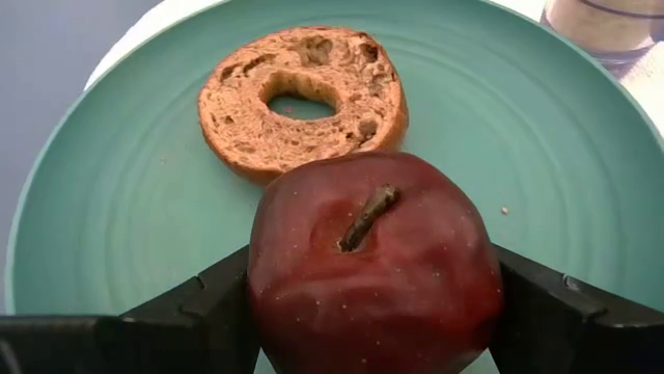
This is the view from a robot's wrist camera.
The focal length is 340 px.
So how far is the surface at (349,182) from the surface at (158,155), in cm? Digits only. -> 12.7
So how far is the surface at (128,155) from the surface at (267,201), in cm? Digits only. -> 11.2
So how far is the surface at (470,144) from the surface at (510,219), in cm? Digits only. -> 4.5
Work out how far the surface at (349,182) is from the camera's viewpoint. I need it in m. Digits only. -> 0.079
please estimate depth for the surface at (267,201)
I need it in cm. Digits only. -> 8.5
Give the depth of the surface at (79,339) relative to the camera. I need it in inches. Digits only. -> 1.3
